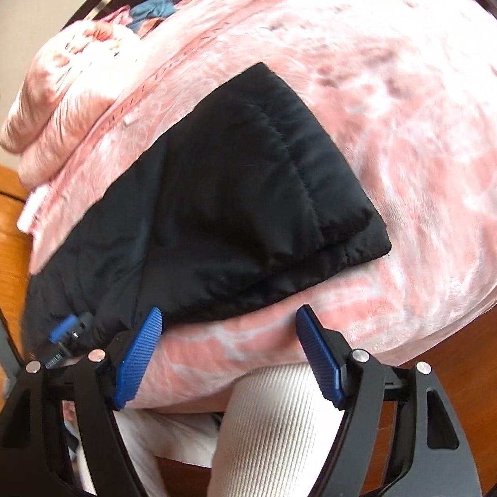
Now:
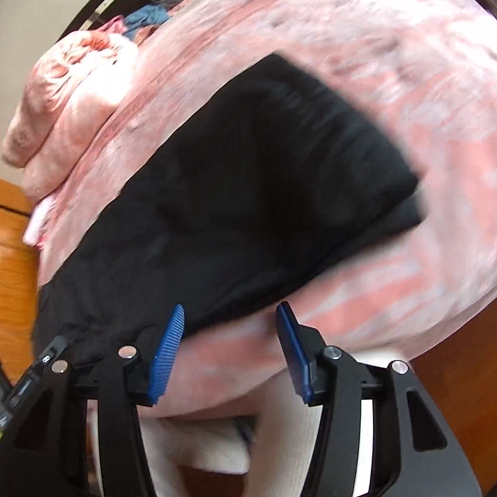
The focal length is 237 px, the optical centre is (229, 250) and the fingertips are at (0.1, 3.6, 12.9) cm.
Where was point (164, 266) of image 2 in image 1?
[145, 265]
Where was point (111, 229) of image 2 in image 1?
[97, 225]
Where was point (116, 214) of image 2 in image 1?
[103, 210]
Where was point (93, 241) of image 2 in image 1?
[79, 237]
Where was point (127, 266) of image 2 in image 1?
[109, 264]
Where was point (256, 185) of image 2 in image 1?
[228, 195]
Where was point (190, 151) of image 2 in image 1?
[174, 155]
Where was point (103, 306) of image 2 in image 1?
[88, 301]
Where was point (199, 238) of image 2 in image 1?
[174, 243]
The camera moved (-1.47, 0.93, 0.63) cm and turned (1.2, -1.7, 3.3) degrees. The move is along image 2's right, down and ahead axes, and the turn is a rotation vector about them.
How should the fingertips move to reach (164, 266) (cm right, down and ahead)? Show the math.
Match in image 1: (145, 265)
Lens distortion: too large to triangulate
Depth by eye ≈ 18.7 cm
Right of the camera ≈ -5.3 cm
Down from the camera ≈ 1.3 cm
From the fingertips = (right, down, depth) - fingertips = (-5.3, 1.3, 18.7) - (0.1, 3.6, 12.9) = (-5.4, -2.3, 5.8) cm
Between the fingers? no
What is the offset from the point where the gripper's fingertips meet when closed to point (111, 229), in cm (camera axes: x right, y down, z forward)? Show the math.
Match in image 1: (97, 225)
Lens distortion: too large to triangulate
Depth by eye ≈ 25.9 cm
Right of the camera ≈ -14.2 cm
Down from the camera ≈ -2.5 cm
From the fingertips = (right, down, depth) - fingertips = (-14.2, -2.5, 25.9) - (0.1, 3.6, 12.9) = (-14.3, -6.1, 13.0) cm
Between the fingers? no
